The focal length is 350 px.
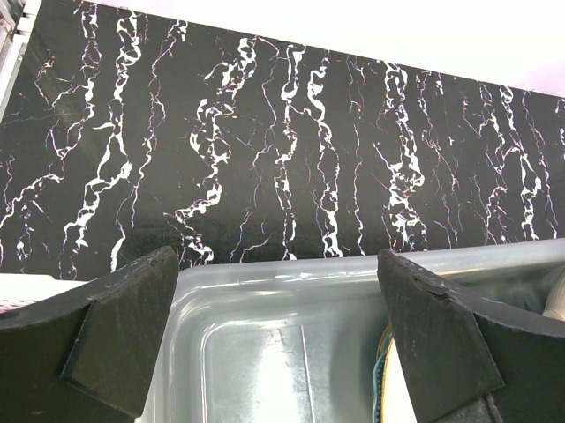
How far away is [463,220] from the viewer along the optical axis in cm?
48.7

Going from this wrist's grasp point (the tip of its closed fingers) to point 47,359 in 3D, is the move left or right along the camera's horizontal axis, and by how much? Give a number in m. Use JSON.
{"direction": "left", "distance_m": 0.044}

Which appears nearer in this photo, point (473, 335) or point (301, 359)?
point (473, 335)

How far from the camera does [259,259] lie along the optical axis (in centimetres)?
40.5

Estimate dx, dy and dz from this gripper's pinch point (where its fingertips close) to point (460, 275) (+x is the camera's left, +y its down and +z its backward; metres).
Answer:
(-0.154, 0.033, -0.146)

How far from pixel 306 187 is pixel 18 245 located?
0.326 m

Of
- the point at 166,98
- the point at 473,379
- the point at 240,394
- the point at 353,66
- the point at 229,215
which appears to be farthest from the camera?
the point at 353,66

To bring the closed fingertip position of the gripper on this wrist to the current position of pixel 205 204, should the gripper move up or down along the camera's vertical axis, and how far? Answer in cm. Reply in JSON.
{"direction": "up", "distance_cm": 3.2}

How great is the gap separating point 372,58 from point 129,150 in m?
0.393

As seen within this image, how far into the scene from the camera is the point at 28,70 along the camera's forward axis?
414mm

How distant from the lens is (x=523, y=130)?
57.2 cm

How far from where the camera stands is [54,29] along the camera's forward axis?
1.440 ft

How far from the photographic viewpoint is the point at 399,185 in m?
0.482

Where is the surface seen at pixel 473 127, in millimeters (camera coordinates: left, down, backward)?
(-306, -141, -550)

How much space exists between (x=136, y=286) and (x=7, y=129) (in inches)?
15.97

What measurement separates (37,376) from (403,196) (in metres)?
0.469

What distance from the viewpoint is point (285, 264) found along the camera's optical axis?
260mm

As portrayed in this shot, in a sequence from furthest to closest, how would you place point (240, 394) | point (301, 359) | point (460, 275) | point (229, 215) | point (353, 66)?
point (353, 66)
point (229, 215)
point (301, 359)
point (240, 394)
point (460, 275)

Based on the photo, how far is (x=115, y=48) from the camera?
450mm

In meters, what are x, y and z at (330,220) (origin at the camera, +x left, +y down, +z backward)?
(-0.060, 0.008, -0.441)

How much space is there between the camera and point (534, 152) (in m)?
0.562

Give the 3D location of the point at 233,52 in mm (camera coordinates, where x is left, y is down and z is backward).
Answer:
(72, -233, -490)

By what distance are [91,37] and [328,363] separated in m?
0.506

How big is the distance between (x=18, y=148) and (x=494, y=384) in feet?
1.563

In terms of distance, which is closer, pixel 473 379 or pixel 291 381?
pixel 473 379

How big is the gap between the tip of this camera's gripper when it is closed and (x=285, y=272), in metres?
0.110
